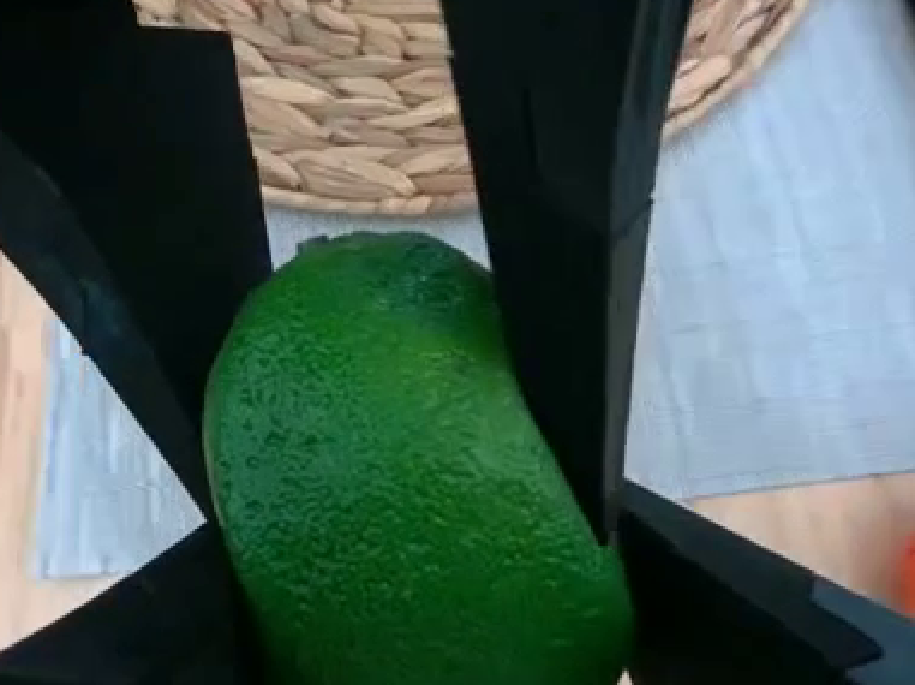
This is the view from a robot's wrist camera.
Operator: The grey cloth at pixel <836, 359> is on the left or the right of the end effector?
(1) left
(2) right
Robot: (2)
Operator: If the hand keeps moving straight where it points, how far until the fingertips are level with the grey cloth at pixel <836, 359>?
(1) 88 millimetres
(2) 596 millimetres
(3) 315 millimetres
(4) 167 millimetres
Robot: (4)
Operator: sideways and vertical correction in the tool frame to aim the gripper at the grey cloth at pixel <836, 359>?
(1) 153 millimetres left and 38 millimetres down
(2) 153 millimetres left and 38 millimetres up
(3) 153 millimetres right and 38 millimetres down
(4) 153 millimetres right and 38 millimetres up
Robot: (3)
